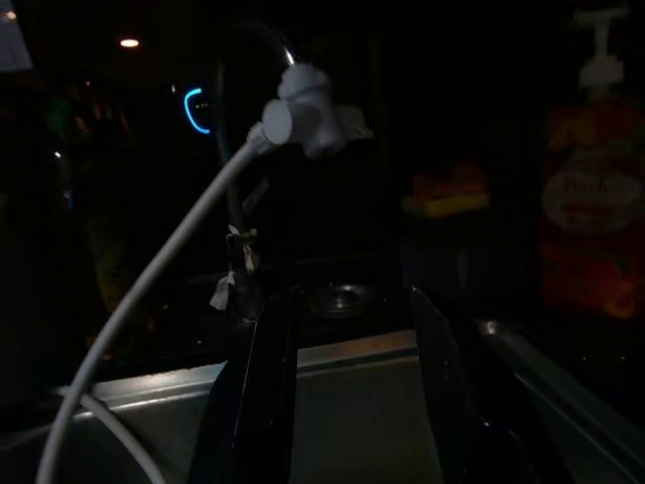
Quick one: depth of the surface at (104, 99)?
46.6 cm.
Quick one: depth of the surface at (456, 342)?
8.1 cm.
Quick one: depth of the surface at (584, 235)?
38.2 cm.
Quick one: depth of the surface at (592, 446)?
29.2 cm.
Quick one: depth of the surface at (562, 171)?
38.6 cm.
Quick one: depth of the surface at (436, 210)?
44.0 cm.
